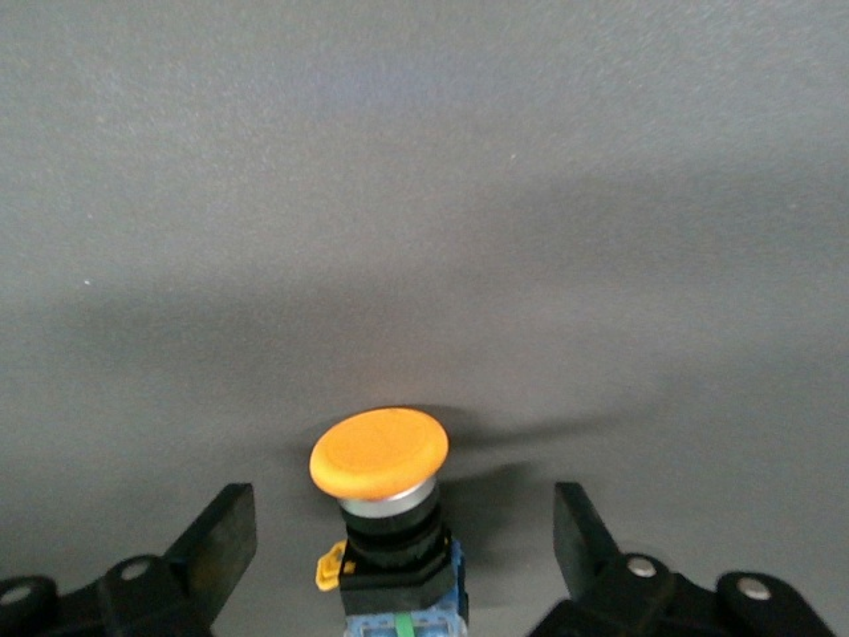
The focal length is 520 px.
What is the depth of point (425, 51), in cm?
13.3
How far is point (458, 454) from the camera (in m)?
0.167
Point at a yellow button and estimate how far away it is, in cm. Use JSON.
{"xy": [381, 451], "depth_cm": 14.6}
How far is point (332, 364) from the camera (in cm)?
15.9
